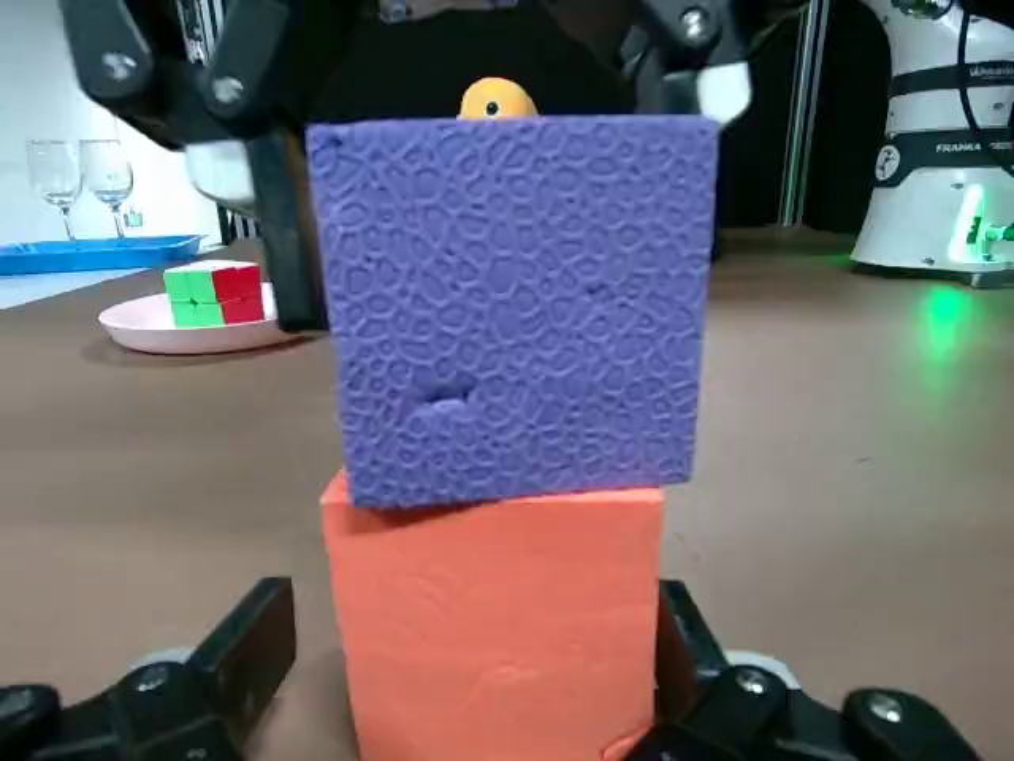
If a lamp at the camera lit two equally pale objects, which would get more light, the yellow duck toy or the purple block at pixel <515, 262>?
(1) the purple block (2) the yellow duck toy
(1)
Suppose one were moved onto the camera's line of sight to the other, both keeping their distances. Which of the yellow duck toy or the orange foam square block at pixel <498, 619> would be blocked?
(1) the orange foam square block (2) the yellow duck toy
(2)
